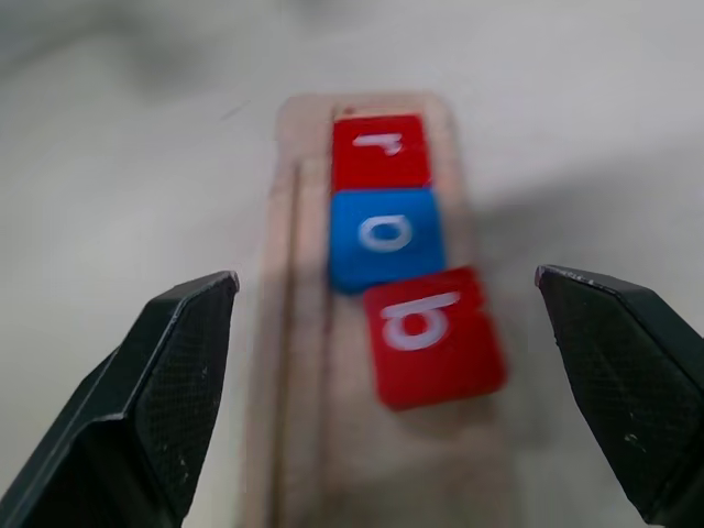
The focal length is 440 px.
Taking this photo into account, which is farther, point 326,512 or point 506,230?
point 506,230

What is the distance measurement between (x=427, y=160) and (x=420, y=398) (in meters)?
0.075

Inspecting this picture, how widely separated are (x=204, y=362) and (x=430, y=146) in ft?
0.334

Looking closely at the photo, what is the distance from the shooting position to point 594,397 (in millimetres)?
80

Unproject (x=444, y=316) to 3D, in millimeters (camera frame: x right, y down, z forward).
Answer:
(24, 13, 105)

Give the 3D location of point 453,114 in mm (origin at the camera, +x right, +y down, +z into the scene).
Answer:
(38, -52, 152)

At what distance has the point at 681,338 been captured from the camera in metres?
0.064

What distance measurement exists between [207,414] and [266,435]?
0.089ft

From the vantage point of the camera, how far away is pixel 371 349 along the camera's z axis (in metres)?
0.105

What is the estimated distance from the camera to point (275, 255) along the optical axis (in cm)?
12.8

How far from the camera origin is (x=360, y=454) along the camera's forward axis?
98 millimetres

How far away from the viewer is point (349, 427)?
0.101 m

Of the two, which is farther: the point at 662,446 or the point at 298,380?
the point at 298,380

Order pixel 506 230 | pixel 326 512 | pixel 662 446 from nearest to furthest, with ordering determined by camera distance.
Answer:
pixel 662 446, pixel 326 512, pixel 506 230

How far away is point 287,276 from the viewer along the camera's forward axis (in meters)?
0.124

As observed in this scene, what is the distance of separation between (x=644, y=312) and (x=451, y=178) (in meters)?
0.078

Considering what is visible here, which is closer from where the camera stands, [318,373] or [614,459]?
[614,459]

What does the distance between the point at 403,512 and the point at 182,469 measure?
0.050 m

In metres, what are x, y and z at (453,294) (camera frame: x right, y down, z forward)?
(0.027, 0.008, 0.109)

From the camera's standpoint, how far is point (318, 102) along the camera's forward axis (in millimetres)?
159

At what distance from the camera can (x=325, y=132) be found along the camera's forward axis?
0.494ft

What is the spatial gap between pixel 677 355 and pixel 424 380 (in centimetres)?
5.0

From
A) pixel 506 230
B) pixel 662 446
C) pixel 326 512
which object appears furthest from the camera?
pixel 506 230
